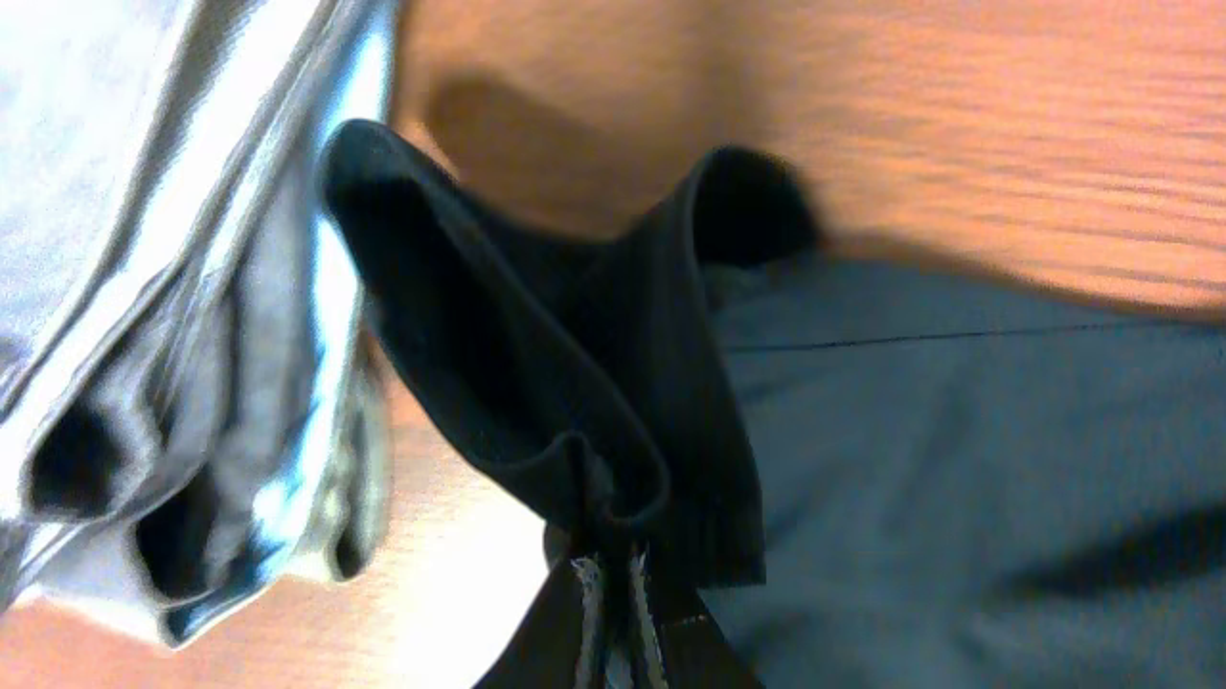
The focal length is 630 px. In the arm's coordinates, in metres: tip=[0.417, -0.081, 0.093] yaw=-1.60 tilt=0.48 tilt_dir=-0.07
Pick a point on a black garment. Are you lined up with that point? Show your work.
Black garment: pixel (985, 422)
Where the gripper would land: (608, 460)
Error right in the image ≈ 0.116 m
Error up in the image ≈ 0.012 m
Image right, in the arm's axes = (cos(yaw), sin(yaw)) = (cos(-1.60), sin(-1.60)) = (-0.029, -1.000)
Image up, in the arm's axes = (-sin(yaw), cos(yaw)) = (1.000, -0.029)
Move = error right * image right + error up * image up = 0.116 * (-0.029, -1.000) + 0.012 * (1.000, -0.029) = (0.009, -0.116) m
New position = tip + move = (0.417, -0.081) + (0.009, -0.116) = (0.426, -0.197) m
Length of the move = sqrt(0.009^2 + (-0.116)^2) = 0.116 m
Lined up (within 0.02 m)? 0.116 >= 0.02, so no
